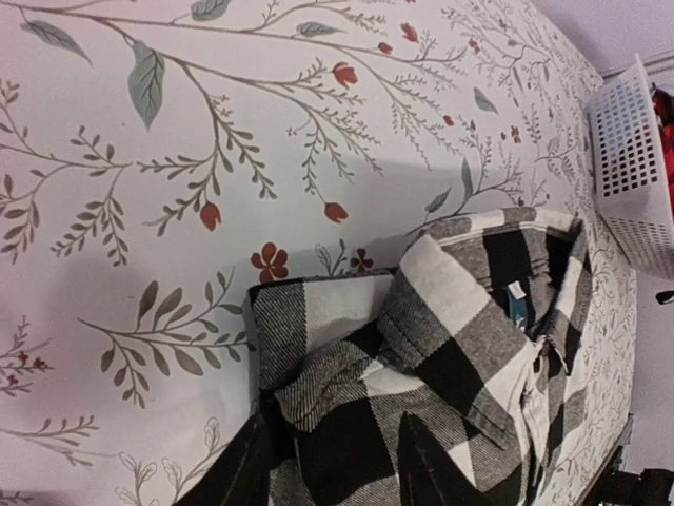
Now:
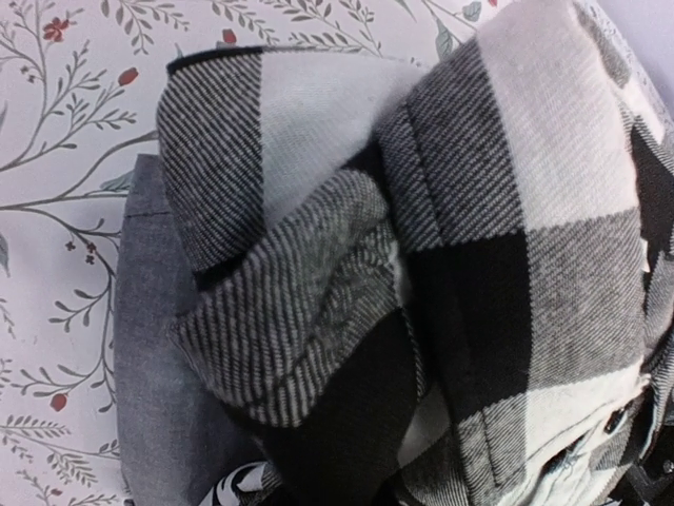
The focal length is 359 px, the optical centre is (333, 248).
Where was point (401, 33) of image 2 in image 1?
[64, 94]
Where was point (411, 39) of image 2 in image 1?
[80, 96]
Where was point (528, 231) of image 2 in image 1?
moved
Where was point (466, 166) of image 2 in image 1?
moved
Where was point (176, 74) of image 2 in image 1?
moved
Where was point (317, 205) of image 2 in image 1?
moved
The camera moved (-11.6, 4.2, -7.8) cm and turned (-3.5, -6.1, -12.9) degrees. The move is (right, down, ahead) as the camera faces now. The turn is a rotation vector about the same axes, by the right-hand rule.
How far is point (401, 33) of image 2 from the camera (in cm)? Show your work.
Same point in image 1: (64, 94)
Lens distortion: too large to triangulate
Estimated depth ≈ 18.5 cm
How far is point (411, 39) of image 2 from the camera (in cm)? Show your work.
Same point in image 1: (80, 96)
Lens distortion: too large to triangulate
Estimated depth ≈ 18.8 cm
